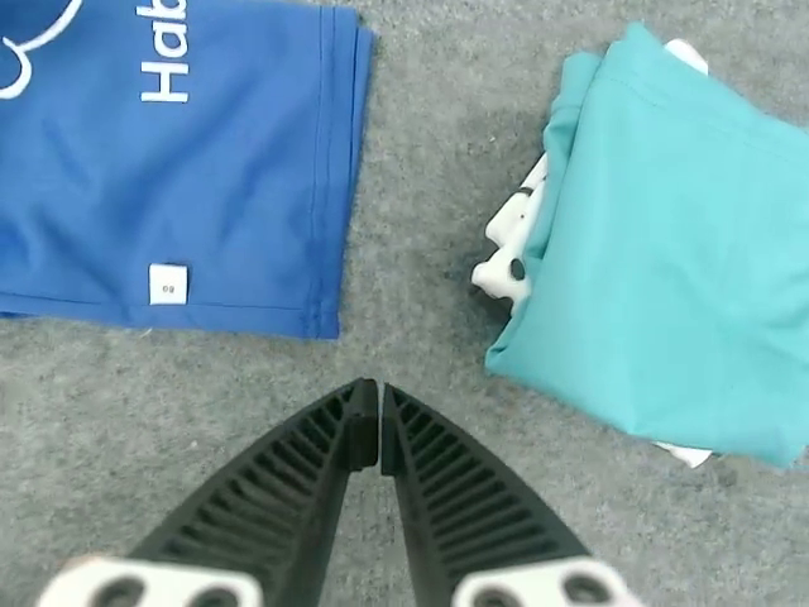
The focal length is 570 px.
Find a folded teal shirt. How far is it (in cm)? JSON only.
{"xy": [671, 266], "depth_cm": 24.9}
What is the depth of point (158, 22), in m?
0.248
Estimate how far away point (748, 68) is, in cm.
33.6
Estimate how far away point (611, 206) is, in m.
0.244
